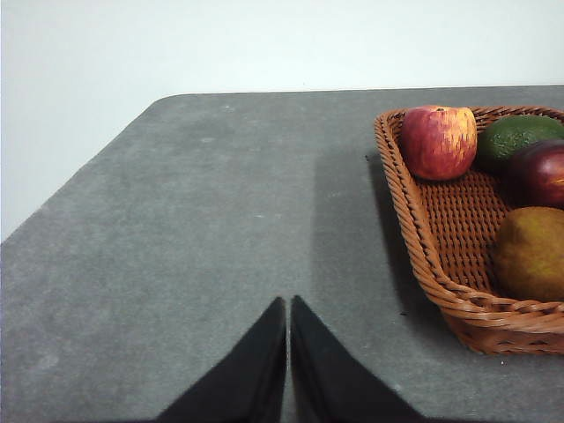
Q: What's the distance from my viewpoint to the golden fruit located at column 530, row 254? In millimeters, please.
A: 245mm, roughly.
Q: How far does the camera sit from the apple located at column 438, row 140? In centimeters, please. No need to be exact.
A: I'd say 36cm.
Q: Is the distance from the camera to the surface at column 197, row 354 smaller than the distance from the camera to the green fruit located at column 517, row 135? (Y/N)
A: Y.
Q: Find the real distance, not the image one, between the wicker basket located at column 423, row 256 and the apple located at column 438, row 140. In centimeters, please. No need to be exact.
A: Roughly 17cm in a straight line.
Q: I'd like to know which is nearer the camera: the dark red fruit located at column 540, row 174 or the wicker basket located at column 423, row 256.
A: Should be the wicker basket.
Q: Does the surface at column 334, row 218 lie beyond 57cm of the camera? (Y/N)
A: N.
